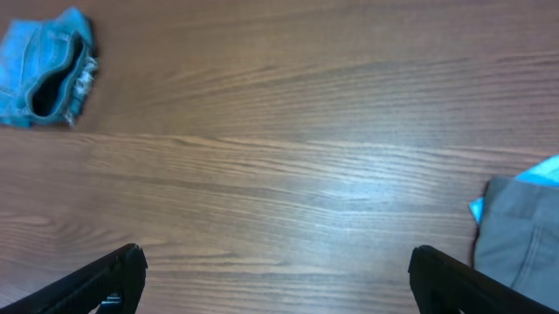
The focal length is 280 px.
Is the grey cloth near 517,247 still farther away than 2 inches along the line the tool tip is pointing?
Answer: Yep
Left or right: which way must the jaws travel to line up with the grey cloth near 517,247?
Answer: Right
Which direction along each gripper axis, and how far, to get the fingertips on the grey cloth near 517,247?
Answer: Right by 9.8 inches, down by 5.3 inches, forward by 6.1 inches
